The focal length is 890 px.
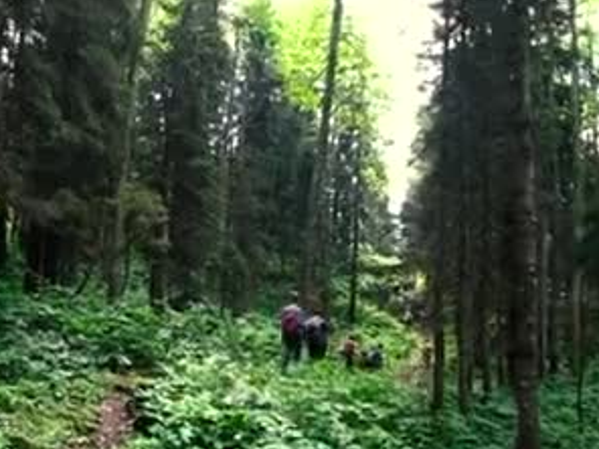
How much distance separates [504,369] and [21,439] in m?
18.7

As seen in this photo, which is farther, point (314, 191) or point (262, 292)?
point (262, 292)

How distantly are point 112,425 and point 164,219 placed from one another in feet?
45.1

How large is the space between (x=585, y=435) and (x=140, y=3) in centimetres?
1610

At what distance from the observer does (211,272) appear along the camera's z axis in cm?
3072

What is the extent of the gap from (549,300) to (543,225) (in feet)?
19.2

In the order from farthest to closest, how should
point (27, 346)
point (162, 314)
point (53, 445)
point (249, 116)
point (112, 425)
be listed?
point (249, 116), point (162, 314), point (27, 346), point (112, 425), point (53, 445)

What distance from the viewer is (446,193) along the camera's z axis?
16.4m

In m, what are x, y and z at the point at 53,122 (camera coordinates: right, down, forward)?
(-4.84, -2.01, 18.00)

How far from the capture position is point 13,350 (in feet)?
39.5

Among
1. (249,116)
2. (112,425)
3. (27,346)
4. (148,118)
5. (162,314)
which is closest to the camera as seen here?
(112,425)

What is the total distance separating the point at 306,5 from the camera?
36032mm

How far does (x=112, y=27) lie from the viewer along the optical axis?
1988 centimetres

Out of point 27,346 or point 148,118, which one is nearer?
point 27,346

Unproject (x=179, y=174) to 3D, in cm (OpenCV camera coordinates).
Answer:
(-341, -140, 2565)

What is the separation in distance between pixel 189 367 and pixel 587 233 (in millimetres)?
9064

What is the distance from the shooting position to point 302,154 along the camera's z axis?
46.8 metres

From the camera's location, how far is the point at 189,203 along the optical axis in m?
25.7

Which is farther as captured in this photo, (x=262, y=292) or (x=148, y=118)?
(x=262, y=292)

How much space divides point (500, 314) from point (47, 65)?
40.8 feet

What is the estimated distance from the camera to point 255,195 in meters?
37.4

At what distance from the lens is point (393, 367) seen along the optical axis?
2751 centimetres

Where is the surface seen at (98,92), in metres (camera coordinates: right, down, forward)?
(-4.43, -2.92, 20.12)
